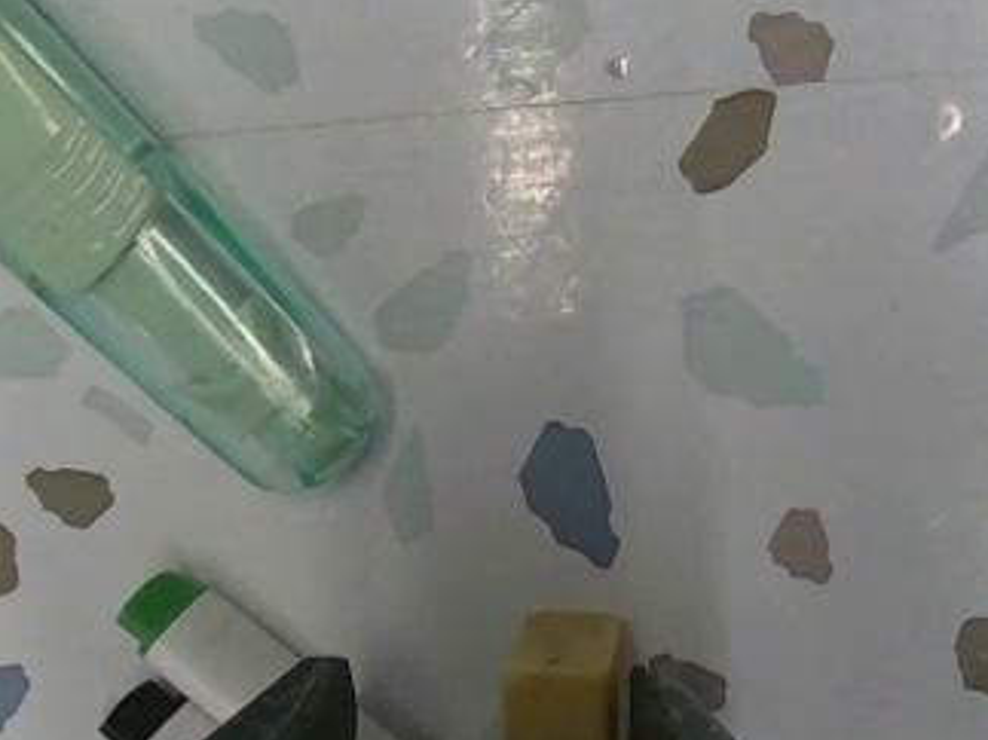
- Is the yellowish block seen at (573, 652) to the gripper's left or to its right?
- right
